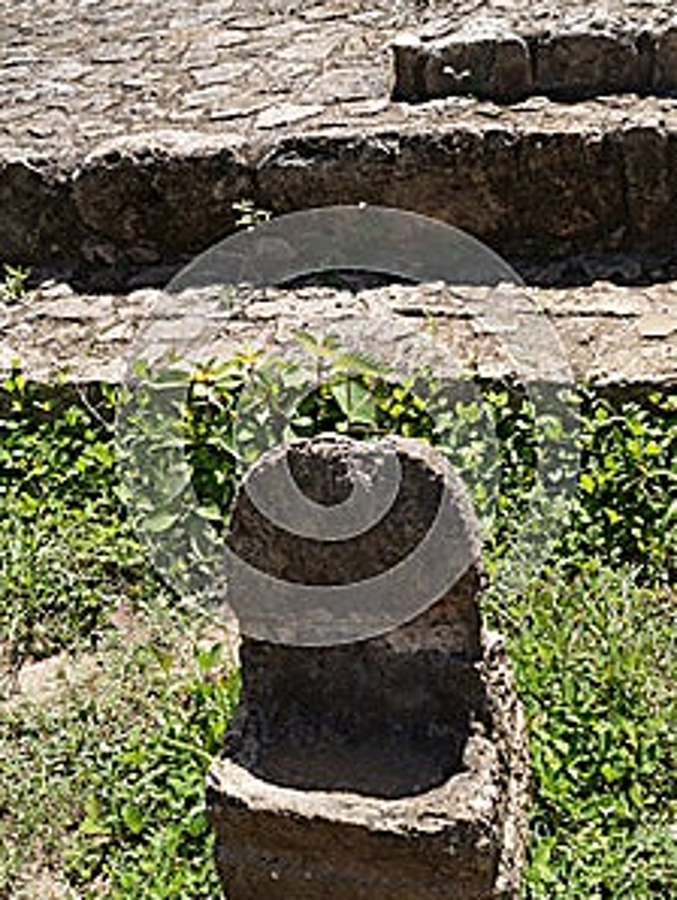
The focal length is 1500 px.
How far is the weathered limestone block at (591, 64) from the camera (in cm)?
423.4
